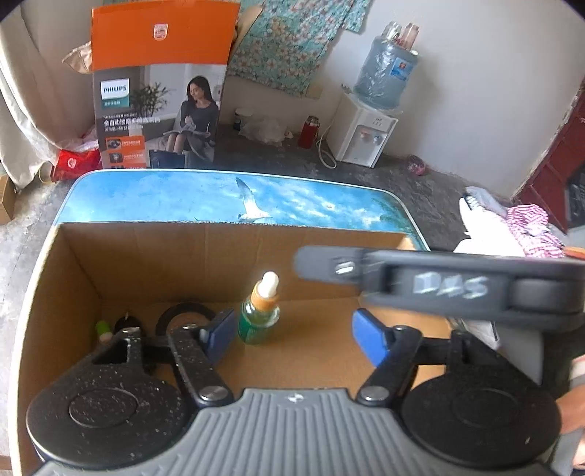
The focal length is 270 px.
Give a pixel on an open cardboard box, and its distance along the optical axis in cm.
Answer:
[205,253], 22.6 cm

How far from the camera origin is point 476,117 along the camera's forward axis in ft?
5.107

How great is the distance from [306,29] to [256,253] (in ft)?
4.837

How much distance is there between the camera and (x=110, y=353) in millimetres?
76

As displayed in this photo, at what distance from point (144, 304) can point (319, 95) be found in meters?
1.573

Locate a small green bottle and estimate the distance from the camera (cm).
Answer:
[259, 318], 23.2 cm

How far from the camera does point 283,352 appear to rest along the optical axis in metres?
0.271

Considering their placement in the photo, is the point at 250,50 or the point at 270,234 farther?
the point at 250,50

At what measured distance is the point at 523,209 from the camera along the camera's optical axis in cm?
51.7

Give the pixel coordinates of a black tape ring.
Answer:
(183, 318)

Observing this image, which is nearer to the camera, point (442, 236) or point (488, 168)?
point (442, 236)

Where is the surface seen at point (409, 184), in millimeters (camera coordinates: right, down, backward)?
(751, -432, -1644)

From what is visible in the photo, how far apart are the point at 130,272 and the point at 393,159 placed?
6.315ft

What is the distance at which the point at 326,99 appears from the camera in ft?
4.803

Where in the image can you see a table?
(322, 205)

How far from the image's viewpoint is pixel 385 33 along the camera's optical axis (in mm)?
1056

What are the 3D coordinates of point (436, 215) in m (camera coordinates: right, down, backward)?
(0.874, -0.219, -1.515)

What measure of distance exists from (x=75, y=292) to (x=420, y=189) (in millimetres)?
1848

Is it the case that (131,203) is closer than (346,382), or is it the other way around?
(346,382)

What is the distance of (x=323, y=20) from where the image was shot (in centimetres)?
106.9

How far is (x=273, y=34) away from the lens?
3.649ft
